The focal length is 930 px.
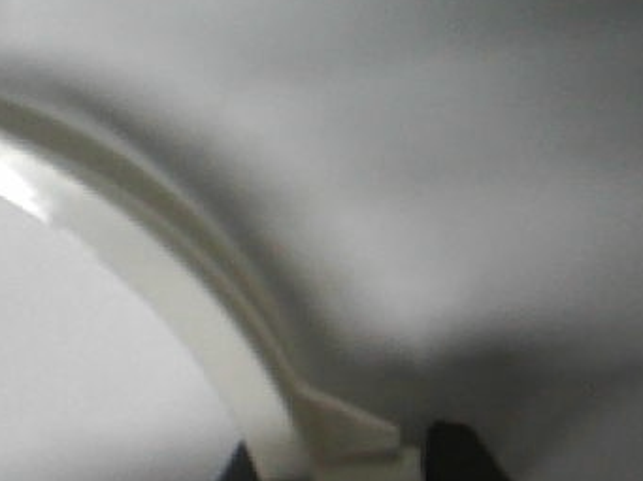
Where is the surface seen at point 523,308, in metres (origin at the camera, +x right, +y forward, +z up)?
(0.026, 0.119, -0.009)

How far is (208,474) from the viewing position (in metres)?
0.13

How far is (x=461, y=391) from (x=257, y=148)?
42 mm

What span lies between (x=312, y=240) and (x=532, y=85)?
1.34 inches

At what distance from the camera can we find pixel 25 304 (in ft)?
0.42

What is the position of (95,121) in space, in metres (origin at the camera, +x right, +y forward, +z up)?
(-0.029, 0.122, 0.015)

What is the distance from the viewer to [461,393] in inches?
4.80

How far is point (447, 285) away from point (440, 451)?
2.2 centimetres

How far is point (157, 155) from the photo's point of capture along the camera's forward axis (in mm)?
121

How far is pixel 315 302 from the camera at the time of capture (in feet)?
0.40

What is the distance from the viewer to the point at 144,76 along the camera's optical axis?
0.12 meters

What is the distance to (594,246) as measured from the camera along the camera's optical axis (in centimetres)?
11.6

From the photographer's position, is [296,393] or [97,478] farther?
[97,478]

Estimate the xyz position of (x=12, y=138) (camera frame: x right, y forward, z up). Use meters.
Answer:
(-0.032, 0.098, 0.011)

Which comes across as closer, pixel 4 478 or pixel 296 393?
pixel 296 393

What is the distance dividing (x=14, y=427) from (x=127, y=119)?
47mm

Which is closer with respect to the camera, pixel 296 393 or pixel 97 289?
pixel 296 393

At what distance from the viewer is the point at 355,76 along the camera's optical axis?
0.382 feet

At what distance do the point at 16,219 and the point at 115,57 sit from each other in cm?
2.6

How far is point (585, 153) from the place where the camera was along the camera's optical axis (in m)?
0.12

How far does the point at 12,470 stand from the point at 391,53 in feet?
0.26
